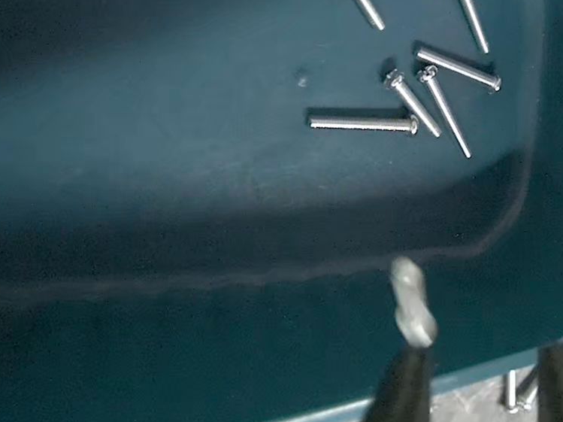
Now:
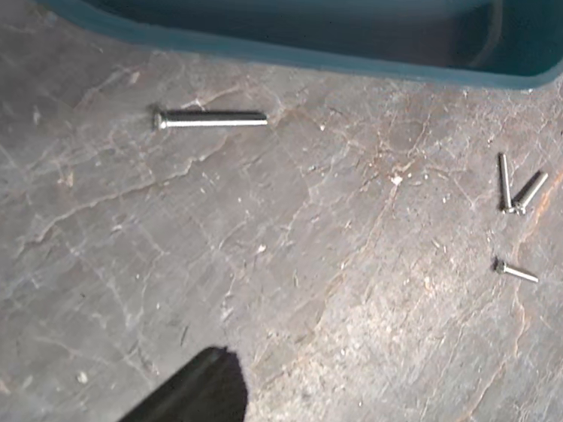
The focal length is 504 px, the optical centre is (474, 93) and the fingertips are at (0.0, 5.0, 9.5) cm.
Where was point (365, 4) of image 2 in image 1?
[348, 185]
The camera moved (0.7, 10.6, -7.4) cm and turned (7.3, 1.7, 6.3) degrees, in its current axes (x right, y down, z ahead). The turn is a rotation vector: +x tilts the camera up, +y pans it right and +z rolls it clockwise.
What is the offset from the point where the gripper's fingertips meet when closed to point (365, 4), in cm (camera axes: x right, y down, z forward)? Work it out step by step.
In image 1: (348, 185)
Lens distortion: small
Corrected for the turn = (348, 185) rotated by (-7.3, -1.7, -6.3) degrees = (342, 269)
Disparity in y = 269 - 4 = 265 px
Pixels from centre = 269 - 93 = 176 px
Depth = (focal length * move down - pixels from centre * move ahead) / disparity = (504 * 10.6 - 176 * (-7.4)) / 265 = (5342.4 - (-1302.4)) / 265 = 6644.8 / 265 = 25.1 cm
Right of the camera ≈ -5.4 cm
Down from the camera ≈ -4.2 cm
Offset = (right, down, depth) - fingertips = (-5.4, -4.2, 25.1) - (0.0, 5.0, 9.5) = (-5.4, -9.2, 15.6) cm
Would the fingertips close on that exact spot? no
